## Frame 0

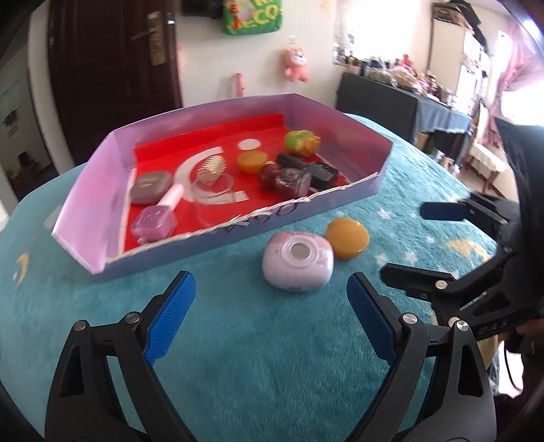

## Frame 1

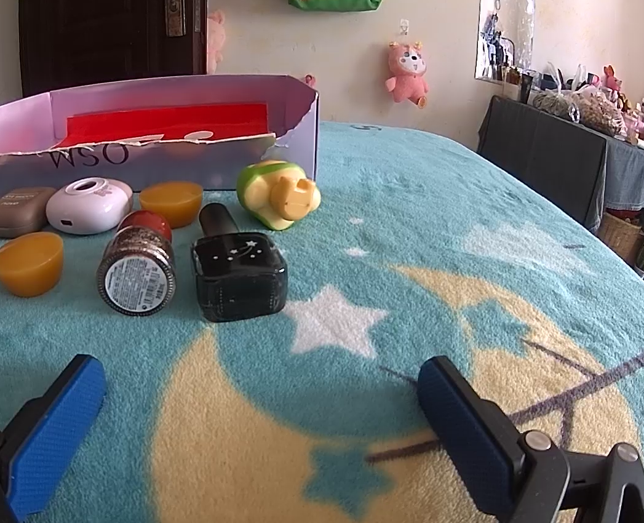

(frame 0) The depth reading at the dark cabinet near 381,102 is 1.000 m.
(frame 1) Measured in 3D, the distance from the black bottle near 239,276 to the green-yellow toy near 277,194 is 0.071 m.
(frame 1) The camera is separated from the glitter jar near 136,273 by 0.124 m.
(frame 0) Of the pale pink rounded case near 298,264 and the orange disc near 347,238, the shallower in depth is the pale pink rounded case.
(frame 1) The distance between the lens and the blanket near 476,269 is 0.180 m.
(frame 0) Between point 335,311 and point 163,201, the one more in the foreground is point 335,311.
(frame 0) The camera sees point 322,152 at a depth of 0.289 m.
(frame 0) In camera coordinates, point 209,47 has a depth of 0.839 m.
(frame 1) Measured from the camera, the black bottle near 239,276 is 0.128 m away.
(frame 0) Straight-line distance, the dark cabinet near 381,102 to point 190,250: 1.331 m.
